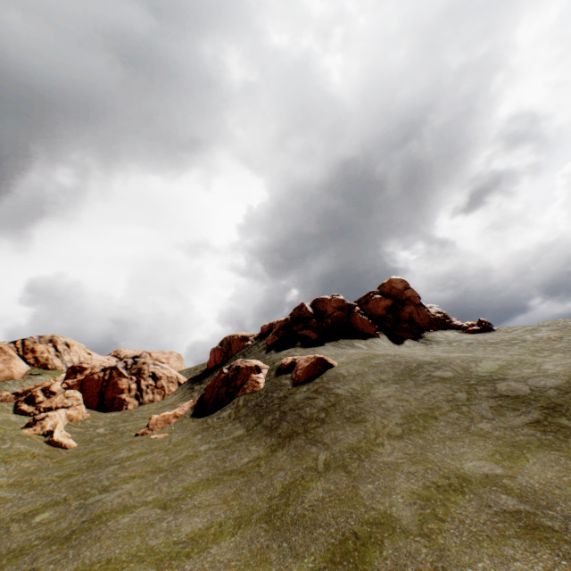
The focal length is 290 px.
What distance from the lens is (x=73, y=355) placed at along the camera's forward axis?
5506 centimetres

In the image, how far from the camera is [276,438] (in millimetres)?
13539

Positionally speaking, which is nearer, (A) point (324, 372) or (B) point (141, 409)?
(A) point (324, 372)

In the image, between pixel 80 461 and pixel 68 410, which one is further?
pixel 68 410

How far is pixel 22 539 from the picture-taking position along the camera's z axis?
998 centimetres

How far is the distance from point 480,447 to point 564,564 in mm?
4386

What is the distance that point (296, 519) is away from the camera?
8289 millimetres

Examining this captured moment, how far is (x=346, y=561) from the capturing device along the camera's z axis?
669 cm

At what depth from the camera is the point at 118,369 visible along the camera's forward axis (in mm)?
31438

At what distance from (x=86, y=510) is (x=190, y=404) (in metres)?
12.5

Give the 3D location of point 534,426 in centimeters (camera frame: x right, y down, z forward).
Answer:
(931, 528, 1066)

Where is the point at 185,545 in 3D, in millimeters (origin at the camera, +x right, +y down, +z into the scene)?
(-2889, 7487, 8219)

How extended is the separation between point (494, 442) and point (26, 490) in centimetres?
2060

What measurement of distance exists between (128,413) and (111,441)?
8217mm

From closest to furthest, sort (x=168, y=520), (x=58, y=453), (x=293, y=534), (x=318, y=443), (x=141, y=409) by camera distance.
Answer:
1. (x=293, y=534)
2. (x=168, y=520)
3. (x=318, y=443)
4. (x=58, y=453)
5. (x=141, y=409)

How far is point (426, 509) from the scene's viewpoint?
302 inches

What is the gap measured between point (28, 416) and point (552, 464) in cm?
3155

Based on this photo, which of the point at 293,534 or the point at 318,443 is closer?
the point at 293,534

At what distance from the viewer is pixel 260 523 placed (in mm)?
8625

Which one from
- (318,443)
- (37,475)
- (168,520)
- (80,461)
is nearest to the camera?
(168,520)

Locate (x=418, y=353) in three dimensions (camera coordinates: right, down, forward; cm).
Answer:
(972, 498, 2081)

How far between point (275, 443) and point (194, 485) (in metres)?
3.70

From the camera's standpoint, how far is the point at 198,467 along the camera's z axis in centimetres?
1307
